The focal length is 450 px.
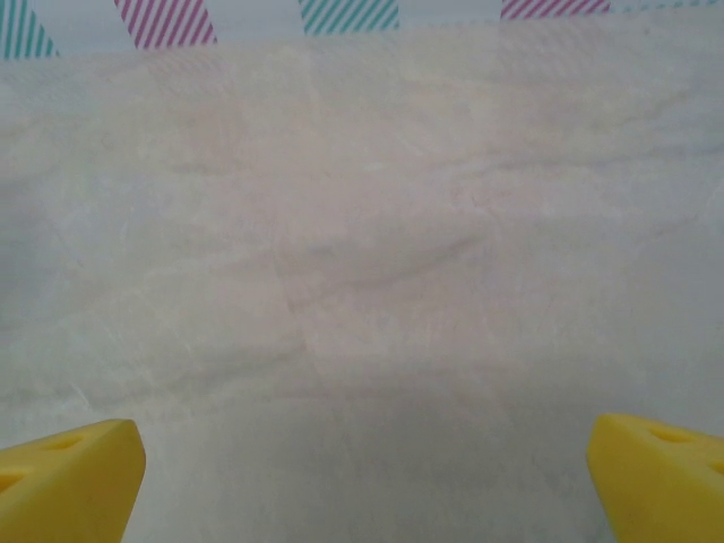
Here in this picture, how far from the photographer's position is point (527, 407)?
0.160 meters

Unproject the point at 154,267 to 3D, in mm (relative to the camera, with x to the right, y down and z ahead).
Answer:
(-105, -3, 229)

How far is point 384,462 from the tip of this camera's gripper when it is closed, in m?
0.070

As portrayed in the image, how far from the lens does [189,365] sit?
0.189 meters

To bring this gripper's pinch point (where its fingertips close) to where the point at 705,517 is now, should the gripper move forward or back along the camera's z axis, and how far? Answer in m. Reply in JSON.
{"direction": "back", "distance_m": 0.029}

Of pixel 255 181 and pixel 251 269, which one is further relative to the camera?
pixel 255 181

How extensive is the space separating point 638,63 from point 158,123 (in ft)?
1.102

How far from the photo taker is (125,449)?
89 millimetres

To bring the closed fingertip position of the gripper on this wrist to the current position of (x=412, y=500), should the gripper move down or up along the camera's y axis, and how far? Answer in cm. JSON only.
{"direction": "down", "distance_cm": 4.0}

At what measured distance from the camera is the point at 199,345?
195 millimetres

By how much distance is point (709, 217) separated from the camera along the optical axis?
0.205 metres

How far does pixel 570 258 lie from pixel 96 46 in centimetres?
48.7

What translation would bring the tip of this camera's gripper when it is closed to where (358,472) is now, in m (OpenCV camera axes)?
(-0.001, 0.034, 0.061)

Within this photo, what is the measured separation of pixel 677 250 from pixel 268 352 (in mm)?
185

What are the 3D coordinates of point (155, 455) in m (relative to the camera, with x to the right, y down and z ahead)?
(-0.076, 0.069, 0.166)

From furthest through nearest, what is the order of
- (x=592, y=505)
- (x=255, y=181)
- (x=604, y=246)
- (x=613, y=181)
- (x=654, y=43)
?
(x=654, y=43), (x=255, y=181), (x=613, y=181), (x=604, y=246), (x=592, y=505)

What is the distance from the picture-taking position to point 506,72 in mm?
309

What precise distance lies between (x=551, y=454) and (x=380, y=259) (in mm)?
108

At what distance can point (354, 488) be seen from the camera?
0.150m

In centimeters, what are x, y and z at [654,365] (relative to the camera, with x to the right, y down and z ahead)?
(11.1, 3.5, 16.4)

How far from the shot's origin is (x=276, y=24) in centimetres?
40.8

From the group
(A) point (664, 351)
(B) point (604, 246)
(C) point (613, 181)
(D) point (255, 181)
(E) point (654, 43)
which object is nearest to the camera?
(A) point (664, 351)

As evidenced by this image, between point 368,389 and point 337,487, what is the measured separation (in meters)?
0.037

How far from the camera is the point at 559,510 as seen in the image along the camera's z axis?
13.9cm

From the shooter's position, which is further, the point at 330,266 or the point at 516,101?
the point at 516,101

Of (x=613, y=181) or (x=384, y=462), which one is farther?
(x=613, y=181)

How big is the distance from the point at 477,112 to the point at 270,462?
0.773 feet
